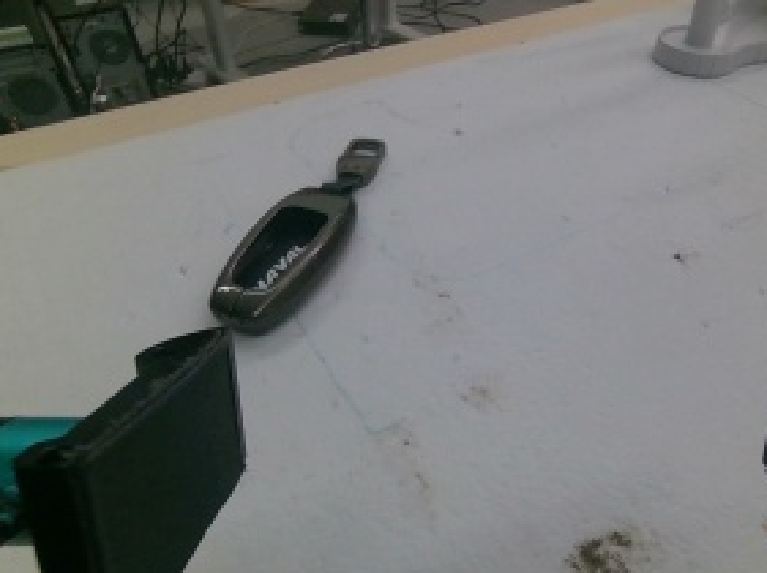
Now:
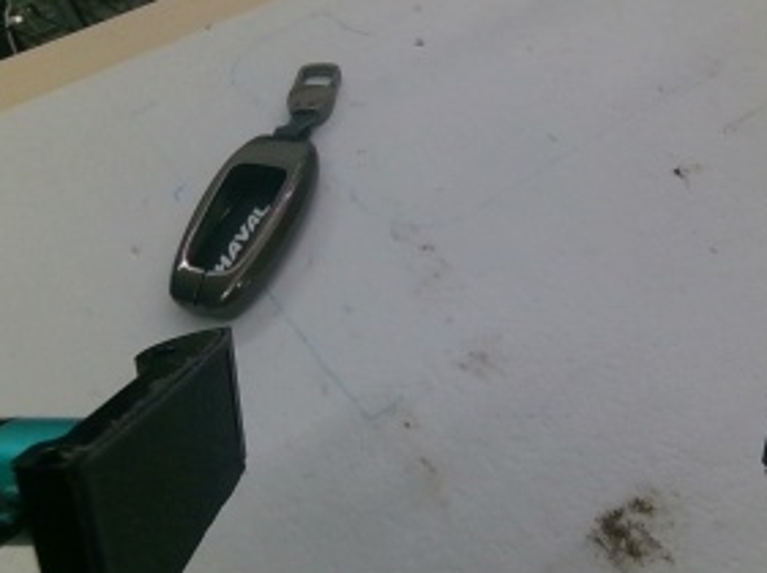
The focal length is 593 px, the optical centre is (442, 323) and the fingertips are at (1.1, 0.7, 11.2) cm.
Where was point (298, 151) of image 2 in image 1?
[340, 203]
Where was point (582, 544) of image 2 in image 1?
[560, 567]
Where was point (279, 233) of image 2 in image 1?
[313, 267]
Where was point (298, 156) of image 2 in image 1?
[339, 207]
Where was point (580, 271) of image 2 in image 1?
[580, 329]
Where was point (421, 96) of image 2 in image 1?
[454, 174]
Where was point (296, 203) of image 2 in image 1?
[331, 246]
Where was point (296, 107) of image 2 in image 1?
[343, 170]
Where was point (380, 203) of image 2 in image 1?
[406, 255]
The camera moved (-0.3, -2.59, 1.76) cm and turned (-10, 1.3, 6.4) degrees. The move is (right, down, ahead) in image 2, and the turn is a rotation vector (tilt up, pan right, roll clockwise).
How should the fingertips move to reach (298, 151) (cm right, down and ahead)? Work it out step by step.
Same point in image 1: (340, 203)
Lens distortion: small
Without the rotation = (340, 203) rotated by (10, -1.3, -6.4) degrees = (301, 103)
Disparity in y = 103 − 151 = -48 px
Pixels from centre = 103 − 323 = -220 px
Depth = (focal length × move down − pixels from centre × move ahead) ÷ disparity = (593 × (-2.59) − (-220) × 1.76) ÷ (-48) = (-1535.87 − (-387.2)) ÷ (-48) = -1148.67 ÷ (-48) = 23.9 cm
Right of the camera = (x − centre x) × depth ÷ focal length = (298 − 442) × 23.9 ÷ 593 = -5.8 cm
Down from the camera = (y − centre y) × depth ÷ focal length = (151 − 323) × 23.9 ÷ 593 = -6.9 cm
From the fingertips = (right, down, depth) − fingertips = (-5.8, -6.9, 23.9) − (1.1, 0.7, 11.2) = (-6.9, -7.6, 12.7) cm
Would the fingertips close on that exact spot? no
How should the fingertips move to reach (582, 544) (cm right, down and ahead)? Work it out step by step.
Same point in image 1: (560, 567)
Lens distortion: small
Without the rotation = (560, 567) rotated by (10, -1.3, -6.4) degrees = (560, 440)
Disparity in y = 440 − 544 = -104 px
Pixels from centre = 440 − 323 = 117 px
Depth = (focal length × move down − pixels from centre × move ahead) ÷ disparity = (593 × (-2.59) − 117 × 1.76) ÷ (-104) = (-1535.87 − 205.92) ÷ (-104) = -1741.79 ÷ (-104) = 16.7 cm
Right of the camera = (x − centre x) × depth ÷ focal length = (582 − 442) × 16.7 ÷ 593 = 3.9 cm
Down from the camera = (y − centre y) × depth ÷ focal length = (544 − 323) × 16.7 ÷ 593 = 6.2 cm
From the fingertips = (right, down, depth) − fingertips = (3.9, 6.2, 16.7) − (1.1, 0.7, 11.2) = (2.8, 5.5, 5.5) cm
Would the fingertips close on that exact spot? no
